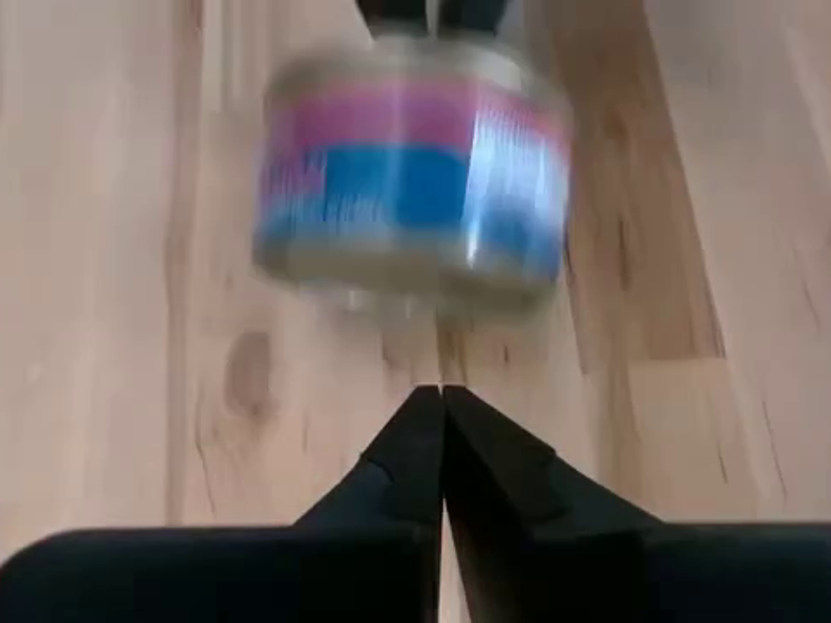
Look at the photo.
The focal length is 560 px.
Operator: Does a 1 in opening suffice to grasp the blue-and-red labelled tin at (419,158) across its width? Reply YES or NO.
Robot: NO
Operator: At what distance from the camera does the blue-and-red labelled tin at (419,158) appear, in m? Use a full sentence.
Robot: Measured from the camera, the blue-and-red labelled tin at (419,158) is 0.114 m away.
